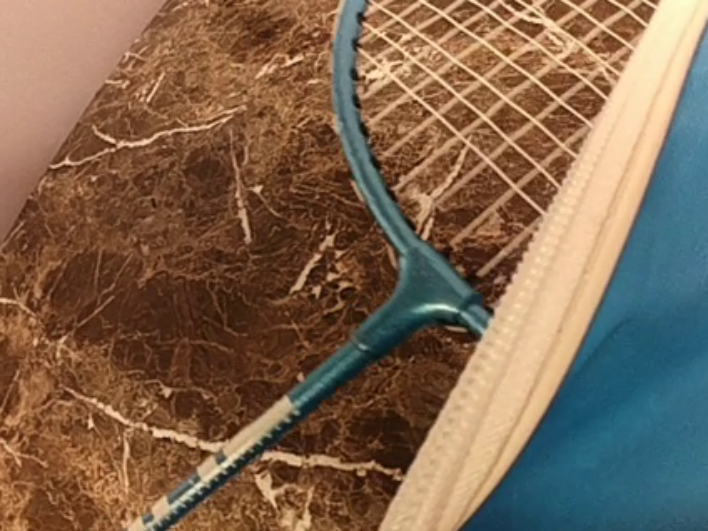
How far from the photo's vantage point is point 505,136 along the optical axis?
292 millimetres

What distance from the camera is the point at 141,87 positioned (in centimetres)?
53.9

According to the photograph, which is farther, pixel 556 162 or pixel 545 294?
pixel 556 162

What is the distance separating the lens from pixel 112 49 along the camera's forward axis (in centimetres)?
65.0

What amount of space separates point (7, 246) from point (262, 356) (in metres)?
0.402

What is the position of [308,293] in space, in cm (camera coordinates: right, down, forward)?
(-2.4, 1.5, 30.2)

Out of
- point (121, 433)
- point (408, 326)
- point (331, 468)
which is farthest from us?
point (121, 433)

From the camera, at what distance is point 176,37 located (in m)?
0.562

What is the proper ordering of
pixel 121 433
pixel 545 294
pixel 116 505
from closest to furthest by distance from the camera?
1. pixel 545 294
2. pixel 116 505
3. pixel 121 433

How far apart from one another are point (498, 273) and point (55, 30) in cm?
60.6

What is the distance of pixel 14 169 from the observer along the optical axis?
57.9 cm

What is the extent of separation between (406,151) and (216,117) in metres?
0.186

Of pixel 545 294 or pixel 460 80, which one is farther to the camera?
pixel 460 80

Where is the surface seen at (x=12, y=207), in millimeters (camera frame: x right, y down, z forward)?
(-395, -73, 584)

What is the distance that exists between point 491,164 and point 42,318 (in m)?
0.367

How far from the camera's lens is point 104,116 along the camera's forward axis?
552 mm

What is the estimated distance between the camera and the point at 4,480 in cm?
35.6

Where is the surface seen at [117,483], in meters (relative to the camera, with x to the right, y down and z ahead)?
(-0.140, 0.127, 0.301)

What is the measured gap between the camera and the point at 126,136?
499mm

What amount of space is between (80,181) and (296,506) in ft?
1.312

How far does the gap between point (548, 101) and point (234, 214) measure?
0.203 metres

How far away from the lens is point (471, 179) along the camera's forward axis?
289 mm

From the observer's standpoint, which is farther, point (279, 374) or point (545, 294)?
point (279, 374)
